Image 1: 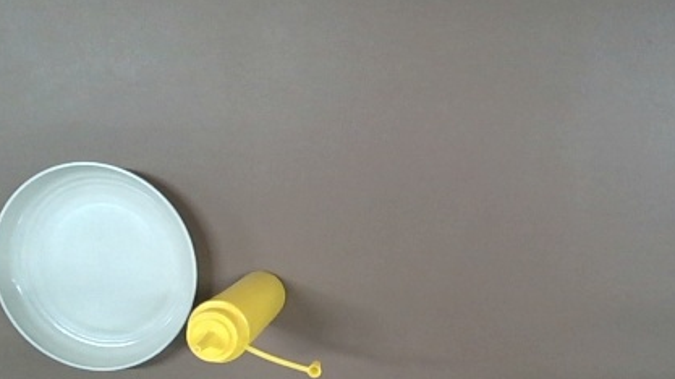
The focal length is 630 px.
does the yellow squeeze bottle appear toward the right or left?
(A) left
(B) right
A
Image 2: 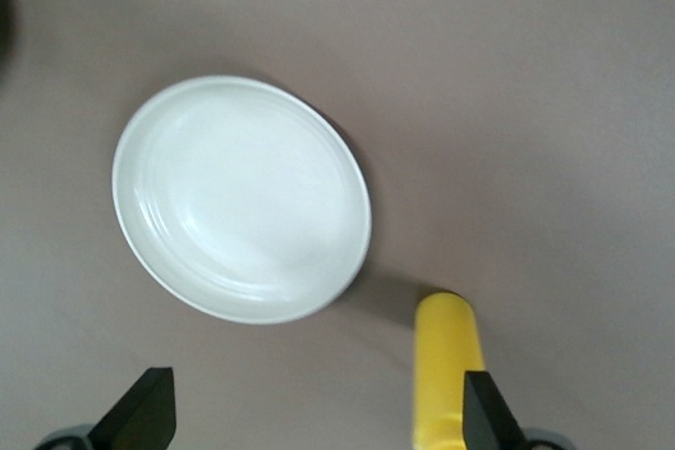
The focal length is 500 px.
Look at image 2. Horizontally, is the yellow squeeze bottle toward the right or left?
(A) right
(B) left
A
